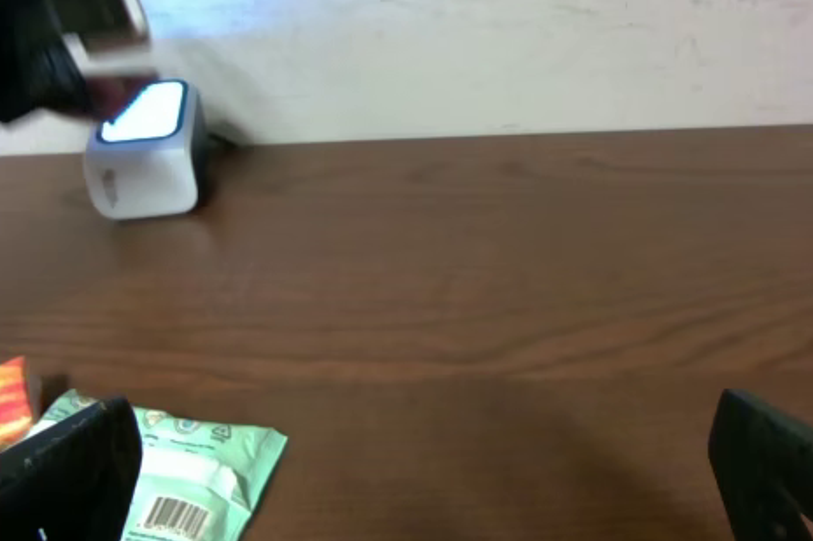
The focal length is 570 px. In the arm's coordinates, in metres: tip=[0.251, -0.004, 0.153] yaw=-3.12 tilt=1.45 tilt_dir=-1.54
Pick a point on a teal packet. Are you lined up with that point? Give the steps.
Teal packet: at (209, 461)
Spot straight below the gripper: below the picture
Gap right in the picture ≈ -0.102 m
Gap up in the picture ≈ 0.101 m
Picture right, in the arm's axes = (cos(yaw), sin(yaw)) = (cos(-3.12), sin(-3.12)) = (-1.000, -0.022)
Picture up, in the arm's axes = (-sin(yaw), cos(yaw)) = (0.022, -1.000)
Move = gap right × picture right + gap up × picture up = -0.102 × (-1.000, -0.022) + 0.101 × (0.022, -1.000) = (0.104, -0.099) m
Goal = tip + move = (0.251, -0.004) + (0.104, -0.099) = (0.355, -0.103) m
Length of the move = √(0.104² + (-0.099)²) = 0.144 m
Lined up (within 0.02 m)? 0.144 ≥ 0.02, so no
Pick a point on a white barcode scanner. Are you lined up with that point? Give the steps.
White barcode scanner: at (148, 147)
Spot straight below the gripper: below the picture
Gap right in the picture ≈ -0.230 m
Gap up in the picture ≈ 0.374 m
Picture right, in the arm's axes = (cos(yaw), sin(yaw)) = (cos(-3.12), sin(-3.12)) = (-1.000, -0.022)
Picture up, in the arm's axes = (-sin(yaw), cos(yaw)) = (0.022, -1.000)
Move = gap right × picture right + gap up × picture up = -0.230 × (-1.000, -0.022) + 0.374 × (0.022, -1.000) = (0.238, -0.369) m
Goal = tip + move = (0.251, -0.004) + (0.238, -0.369) = (0.489, -0.373) m
Length of the move = √(0.238² + (-0.369)²) = 0.439 m
Lined up (within 0.02 m)? 0.439 ≥ 0.02, so no
